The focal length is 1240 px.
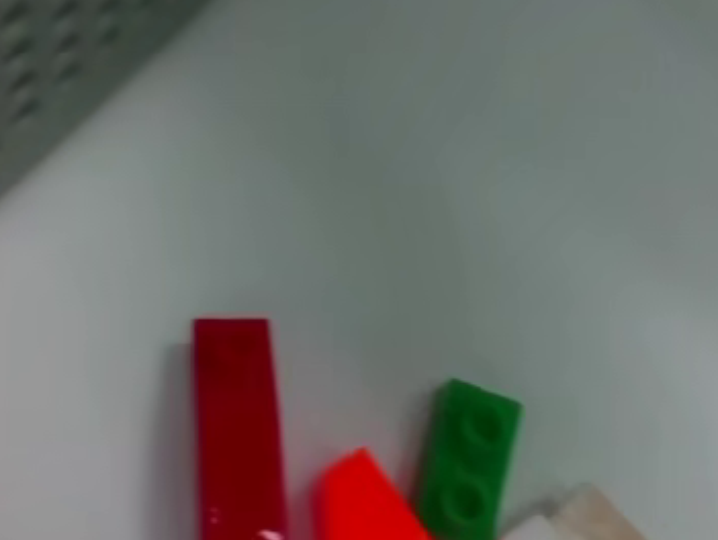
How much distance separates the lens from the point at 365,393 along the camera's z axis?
246 mm

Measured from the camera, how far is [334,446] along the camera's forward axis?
24.2 centimetres

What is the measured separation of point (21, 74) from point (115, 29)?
0.03 metres

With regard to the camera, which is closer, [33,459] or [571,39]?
[33,459]

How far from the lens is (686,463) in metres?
0.26

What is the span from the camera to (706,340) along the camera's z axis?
0.27m

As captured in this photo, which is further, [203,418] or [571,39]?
[571,39]

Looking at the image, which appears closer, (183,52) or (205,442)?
(205,442)

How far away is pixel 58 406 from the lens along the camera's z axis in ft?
0.76

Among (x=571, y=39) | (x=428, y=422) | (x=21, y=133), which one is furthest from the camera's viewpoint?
(x=571, y=39)

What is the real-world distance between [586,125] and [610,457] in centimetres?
7.4

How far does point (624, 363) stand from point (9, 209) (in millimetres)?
129

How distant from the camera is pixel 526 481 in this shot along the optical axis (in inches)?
9.74

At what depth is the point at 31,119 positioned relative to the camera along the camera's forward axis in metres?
0.21

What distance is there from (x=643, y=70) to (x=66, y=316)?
140 mm

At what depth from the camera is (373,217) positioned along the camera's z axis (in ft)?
0.85

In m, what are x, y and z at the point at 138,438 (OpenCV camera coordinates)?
(-0.042, 0.032, 0.234)

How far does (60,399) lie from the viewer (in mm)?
233

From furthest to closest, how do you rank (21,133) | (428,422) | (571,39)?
(571,39) > (428,422) > (21,133)

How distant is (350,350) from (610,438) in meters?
0.06

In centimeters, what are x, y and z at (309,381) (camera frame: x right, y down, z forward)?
(-1.0, 2.2, 24.5)

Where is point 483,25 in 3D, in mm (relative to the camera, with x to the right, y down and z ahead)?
(28, -55, 279)

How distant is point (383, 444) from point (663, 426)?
0.194ft
